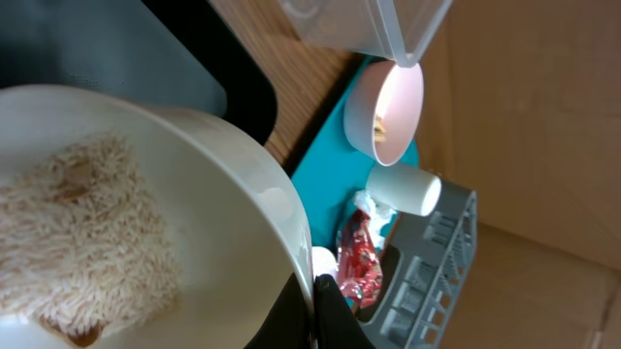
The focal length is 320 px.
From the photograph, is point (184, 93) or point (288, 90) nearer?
point (184, 93)

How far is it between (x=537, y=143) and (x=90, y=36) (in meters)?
0.77

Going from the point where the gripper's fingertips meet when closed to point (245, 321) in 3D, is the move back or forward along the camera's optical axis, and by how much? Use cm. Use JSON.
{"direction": "forward", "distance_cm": 2.7}

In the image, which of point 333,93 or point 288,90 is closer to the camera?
point 288,90

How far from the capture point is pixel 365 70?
0.32 m

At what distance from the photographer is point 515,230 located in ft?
3.43

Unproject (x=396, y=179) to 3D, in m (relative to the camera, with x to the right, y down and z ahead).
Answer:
(0.113, 0.005, 0.420)

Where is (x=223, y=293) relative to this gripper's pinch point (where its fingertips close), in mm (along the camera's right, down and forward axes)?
(-35, 14, 32)

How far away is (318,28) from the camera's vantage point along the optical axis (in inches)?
9.60

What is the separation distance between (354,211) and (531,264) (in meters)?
0.96

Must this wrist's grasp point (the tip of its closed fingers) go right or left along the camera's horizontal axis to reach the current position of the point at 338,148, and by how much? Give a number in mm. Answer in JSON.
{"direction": "right", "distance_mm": 31}

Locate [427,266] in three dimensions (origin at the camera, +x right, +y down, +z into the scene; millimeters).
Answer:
(211, 164, 572)

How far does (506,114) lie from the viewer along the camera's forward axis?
0.63 meters

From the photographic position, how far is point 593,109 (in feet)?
1.69

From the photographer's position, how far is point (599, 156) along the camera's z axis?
23.41 inches

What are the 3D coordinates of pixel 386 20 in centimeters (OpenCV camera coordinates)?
(4.4, -9.0, 18.2)

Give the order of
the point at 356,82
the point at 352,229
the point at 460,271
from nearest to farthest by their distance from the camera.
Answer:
the point at 356,82, the point at 352,229, the point at 460,271

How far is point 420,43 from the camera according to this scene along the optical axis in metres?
0.22

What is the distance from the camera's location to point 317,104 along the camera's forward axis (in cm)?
30.9

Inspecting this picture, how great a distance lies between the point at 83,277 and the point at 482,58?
24.57 inches

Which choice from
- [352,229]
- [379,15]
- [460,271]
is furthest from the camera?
[460,271]

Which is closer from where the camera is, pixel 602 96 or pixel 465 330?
pixel 602 96

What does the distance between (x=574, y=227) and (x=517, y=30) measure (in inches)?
26.27

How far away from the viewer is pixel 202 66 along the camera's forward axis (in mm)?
200

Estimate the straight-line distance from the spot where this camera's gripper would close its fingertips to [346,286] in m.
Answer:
0.33

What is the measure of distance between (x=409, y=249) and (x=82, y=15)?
57.6 centimetres

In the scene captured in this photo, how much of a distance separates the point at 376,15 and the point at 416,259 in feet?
1.63
